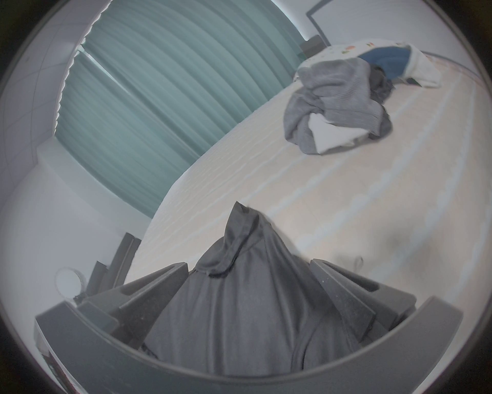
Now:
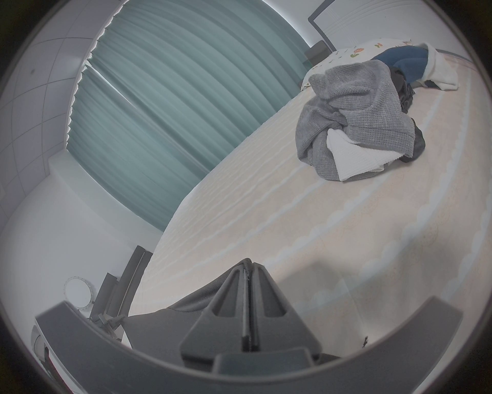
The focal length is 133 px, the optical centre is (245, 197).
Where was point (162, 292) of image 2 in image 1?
[156, 268]
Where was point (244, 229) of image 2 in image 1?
[236, 198]
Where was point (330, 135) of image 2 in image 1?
[312, 117]
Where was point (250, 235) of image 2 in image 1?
[242, 202]
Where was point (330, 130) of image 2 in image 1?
[312, 114]
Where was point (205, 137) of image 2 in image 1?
[197, 122]
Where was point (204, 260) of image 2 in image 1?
[198, 230]
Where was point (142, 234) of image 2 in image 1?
[131, 221]
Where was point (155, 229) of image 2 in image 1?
[143, 215]
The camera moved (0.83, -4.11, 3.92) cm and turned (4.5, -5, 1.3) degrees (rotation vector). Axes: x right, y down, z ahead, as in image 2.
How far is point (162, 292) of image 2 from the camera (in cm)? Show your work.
Match in image 1: (156, 268)
Lens distortion: too large to triangulate
Depth by eye ≈ 38.6 cm
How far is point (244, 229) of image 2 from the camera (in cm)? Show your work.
Match in image 1: (236, 198)
Lens distortion: small
Corrected for the turn = (236, 198) rotated by (-4.5, 5, -1.3) degrees = (248, 209)
Shift in y = 209 − 229 = -20 px
Pixels from centre = 209 − 197 = 12 px
Depth = (focal length × move down − pixels from centre × move ahead) / shift = (133 × (-4.11) − 12 × 3.92) / (-20) = (-546.63 − 47.04) / (-20) = -593.67 / (-20) = 29.7 cm
